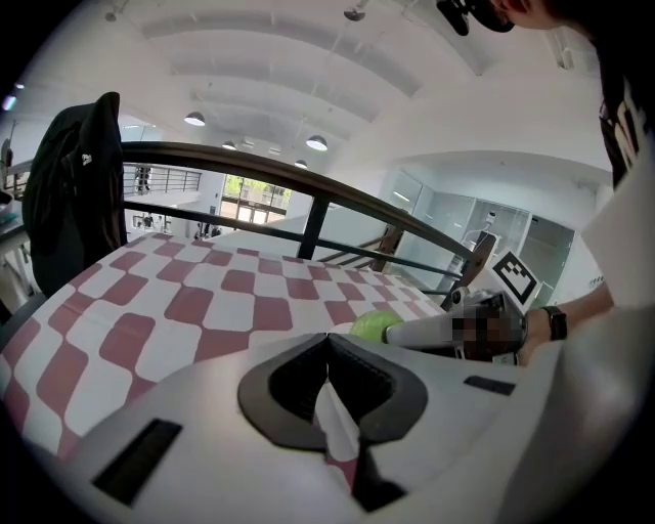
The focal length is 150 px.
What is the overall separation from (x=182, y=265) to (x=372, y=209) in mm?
624

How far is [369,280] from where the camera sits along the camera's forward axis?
52.0cm

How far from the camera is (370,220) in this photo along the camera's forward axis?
2.29 metres

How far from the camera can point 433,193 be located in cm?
350.0

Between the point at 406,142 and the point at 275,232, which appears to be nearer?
the point at 275,232

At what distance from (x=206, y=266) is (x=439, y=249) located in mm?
4315

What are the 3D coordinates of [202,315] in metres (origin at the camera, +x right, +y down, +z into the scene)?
(-0.185, 0.082, 0.186)

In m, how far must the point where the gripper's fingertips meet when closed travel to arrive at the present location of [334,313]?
0.20

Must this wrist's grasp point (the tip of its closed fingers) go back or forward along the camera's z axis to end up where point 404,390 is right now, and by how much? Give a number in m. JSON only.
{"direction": "back", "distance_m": 0.064}

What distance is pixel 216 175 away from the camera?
480.2 centimetres

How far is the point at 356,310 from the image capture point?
33.3 cm

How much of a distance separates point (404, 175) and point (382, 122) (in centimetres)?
135.5

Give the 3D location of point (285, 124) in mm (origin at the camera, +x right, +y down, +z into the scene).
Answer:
(-1328, -4382, 3922)

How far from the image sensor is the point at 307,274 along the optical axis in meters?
0.42

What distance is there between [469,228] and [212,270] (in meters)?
4.29

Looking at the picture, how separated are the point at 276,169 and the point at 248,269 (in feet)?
1.06

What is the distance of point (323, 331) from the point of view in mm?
248

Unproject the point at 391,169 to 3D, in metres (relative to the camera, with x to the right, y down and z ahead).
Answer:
(1.414, -1.986, 2.933)

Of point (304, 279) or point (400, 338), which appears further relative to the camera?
point (304, 279)

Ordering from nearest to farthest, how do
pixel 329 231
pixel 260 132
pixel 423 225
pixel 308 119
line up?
1. pixel 423 225
2. pixel 329 231
3. pixel 308 119
4. pixel 260 132

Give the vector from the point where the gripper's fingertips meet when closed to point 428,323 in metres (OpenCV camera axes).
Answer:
(0.081, 0.002, 0.005)

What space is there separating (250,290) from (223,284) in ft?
0.18

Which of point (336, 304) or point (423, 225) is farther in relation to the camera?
point (423, 225)

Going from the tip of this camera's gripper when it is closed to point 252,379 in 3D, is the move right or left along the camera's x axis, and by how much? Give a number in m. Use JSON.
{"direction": "left", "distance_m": 0.038}

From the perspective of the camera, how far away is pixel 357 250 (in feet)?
2.23

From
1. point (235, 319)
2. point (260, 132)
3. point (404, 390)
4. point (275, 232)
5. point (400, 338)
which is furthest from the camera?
point (260, 132)

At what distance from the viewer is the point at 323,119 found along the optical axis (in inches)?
135.80
